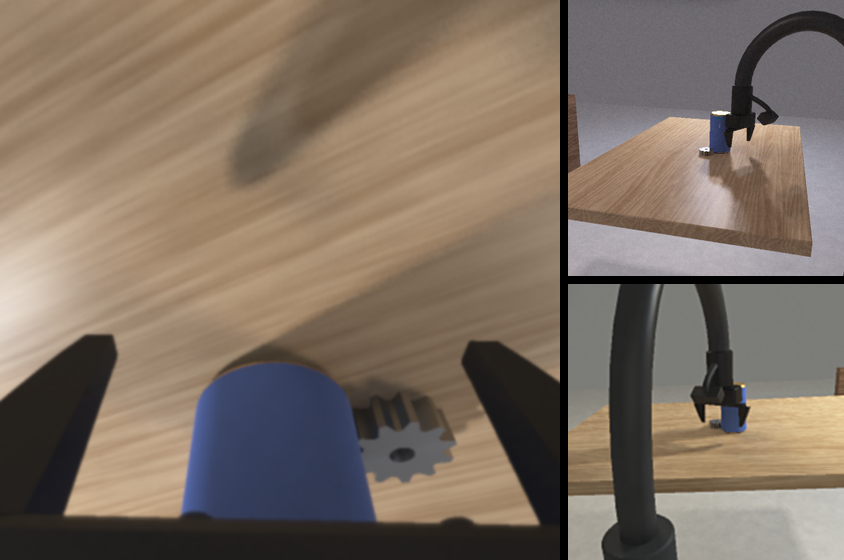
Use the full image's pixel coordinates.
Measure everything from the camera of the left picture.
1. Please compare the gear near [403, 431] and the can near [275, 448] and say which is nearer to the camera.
the can
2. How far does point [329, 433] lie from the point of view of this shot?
14 centimetres
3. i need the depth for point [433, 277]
15 centimetres
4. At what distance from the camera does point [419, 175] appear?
12 centimetres
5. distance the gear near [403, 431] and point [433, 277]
7 centimetres
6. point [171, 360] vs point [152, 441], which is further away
point [152, 441]
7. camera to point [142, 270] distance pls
14 centimetres
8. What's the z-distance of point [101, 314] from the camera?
15 centimetres
